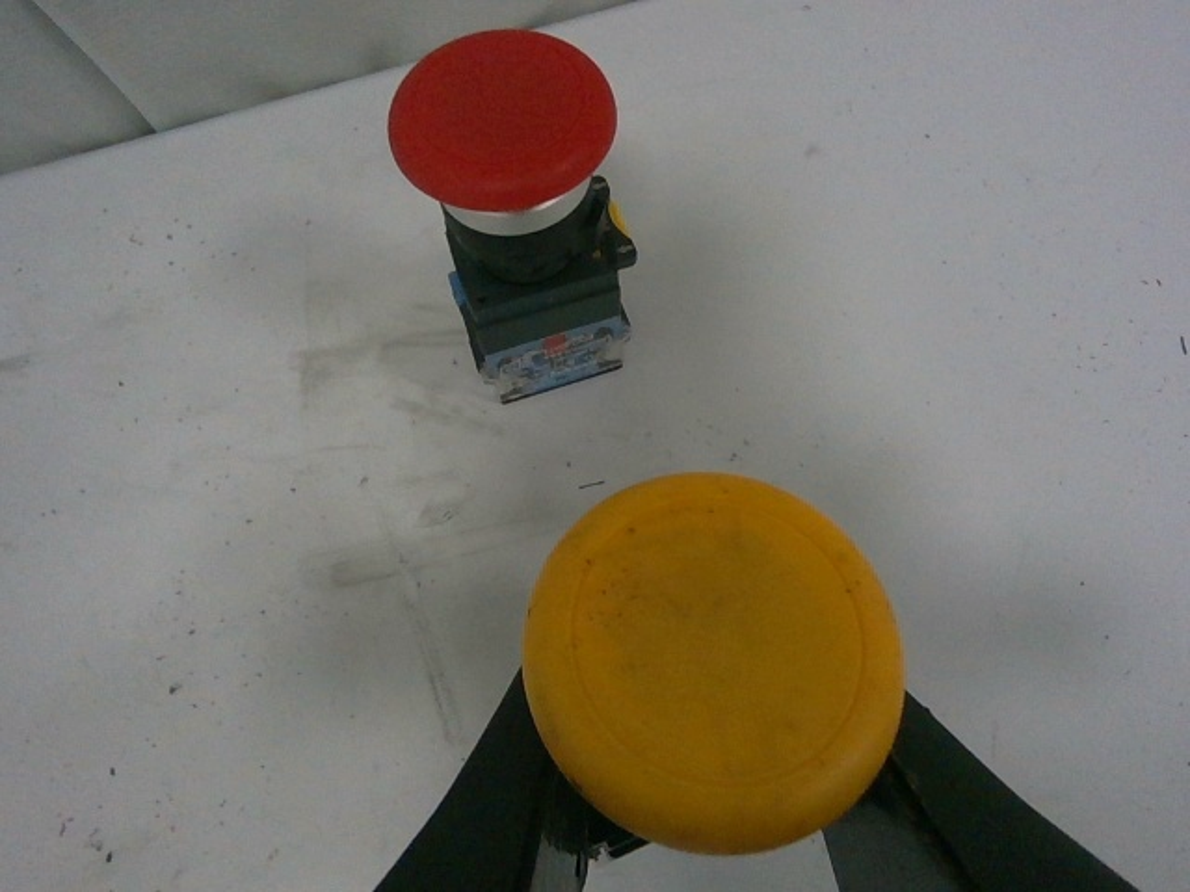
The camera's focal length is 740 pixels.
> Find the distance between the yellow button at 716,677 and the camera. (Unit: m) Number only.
0.068
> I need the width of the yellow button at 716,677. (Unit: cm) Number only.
3.6
